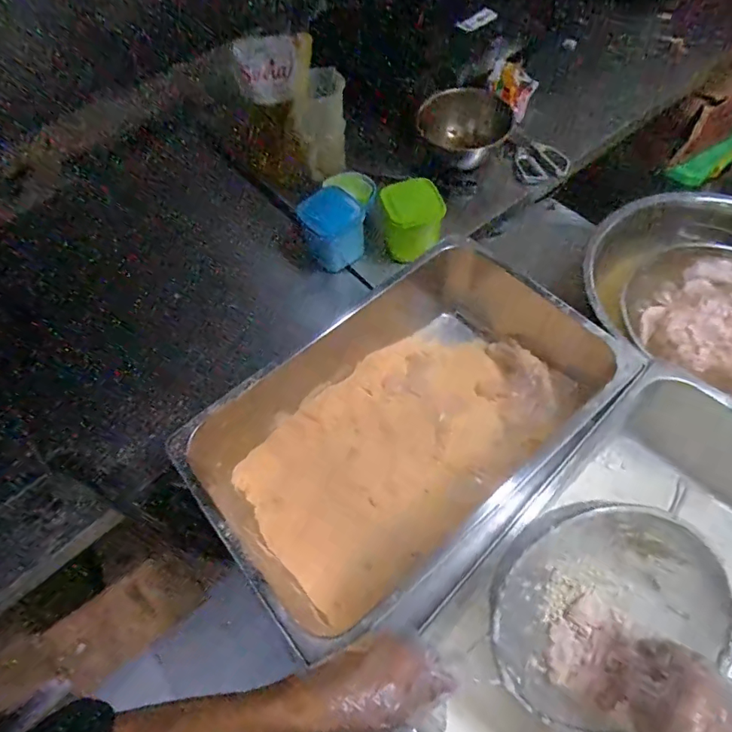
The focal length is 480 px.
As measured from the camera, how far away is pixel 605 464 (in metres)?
0.689

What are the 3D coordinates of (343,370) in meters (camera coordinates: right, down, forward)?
(-0.036, 0.006, 0.737)

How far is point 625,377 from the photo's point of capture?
1.928 feet

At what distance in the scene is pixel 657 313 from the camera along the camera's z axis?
704 millimetres

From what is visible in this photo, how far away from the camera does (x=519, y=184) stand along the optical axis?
92.9 centimetres

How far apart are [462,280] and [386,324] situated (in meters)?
0.152

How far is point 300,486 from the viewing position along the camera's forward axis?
2.324ft

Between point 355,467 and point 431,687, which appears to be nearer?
point 431,687

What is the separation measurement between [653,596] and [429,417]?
0.344 m

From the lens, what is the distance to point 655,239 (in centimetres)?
77.5

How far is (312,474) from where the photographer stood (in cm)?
71.2

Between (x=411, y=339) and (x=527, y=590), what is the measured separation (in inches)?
15.88

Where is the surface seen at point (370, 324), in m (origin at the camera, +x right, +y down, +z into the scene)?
(0.008, -0.067, 0.767)

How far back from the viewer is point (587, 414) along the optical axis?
0.576m

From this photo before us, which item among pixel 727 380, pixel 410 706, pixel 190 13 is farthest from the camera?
pixel 727 380

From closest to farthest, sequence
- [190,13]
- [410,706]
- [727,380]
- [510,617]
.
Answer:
[190,13] → [410,706] → [510,617] → [727,380]

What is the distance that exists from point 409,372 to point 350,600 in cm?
33.9

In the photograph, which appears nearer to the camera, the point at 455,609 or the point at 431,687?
the point at 431,687

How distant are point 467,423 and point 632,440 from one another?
0.234 metres

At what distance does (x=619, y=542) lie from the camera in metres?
0.509

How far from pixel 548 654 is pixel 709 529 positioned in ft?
1.053

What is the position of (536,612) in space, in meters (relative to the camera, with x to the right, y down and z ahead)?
(0.183, 0.265, 0.511)

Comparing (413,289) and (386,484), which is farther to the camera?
(413,289)
